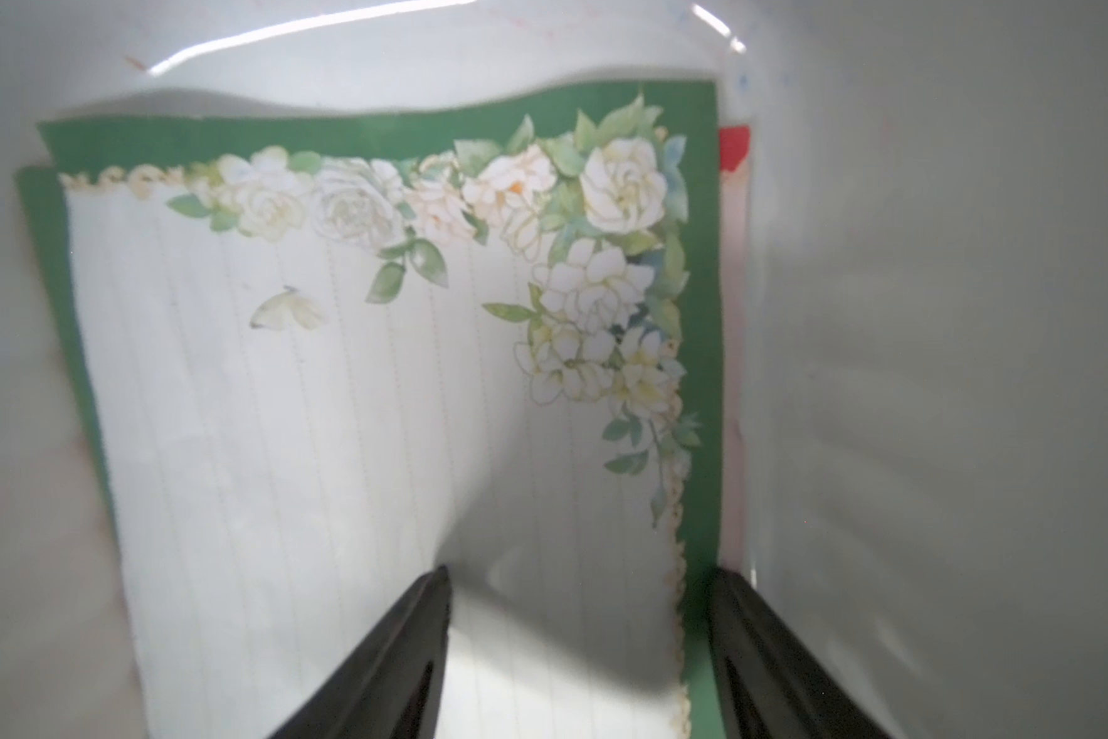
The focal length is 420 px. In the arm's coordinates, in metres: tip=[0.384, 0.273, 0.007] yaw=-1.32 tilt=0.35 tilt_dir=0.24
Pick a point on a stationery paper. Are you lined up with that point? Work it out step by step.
Stationery paper: at (399, 313)
Going straight down, the gripper lands at: (586, 596)
Offset right in the picture ≈ -0.037 m
Offset up in the picture ≈ 0.059 m
Picture right, in the arm's axes = (cos(yaw), sin(yaw)) = (cos(-1.32), sin(-1.32)) = (0.248, -0.969)
Picture up, in the arm's axes = (-sin(yaw), cos(yaw)) = (0.969, 0.248)
Move = offset right · picture right + offset up · picture up = -0.037 · (0.248, -0.969) + 0.059 · (0.969, 0.248) = (0.048, 0.050) m
New position = tip + move = (0.384, 0.273) + (0.048, 0.050) = (0.432, 0.323) m
Length of the move = √(0.048² + 0.050²) = 0.069 m
Lined up (within 0.02 m)? 0.069 ≥ 0.02, so no
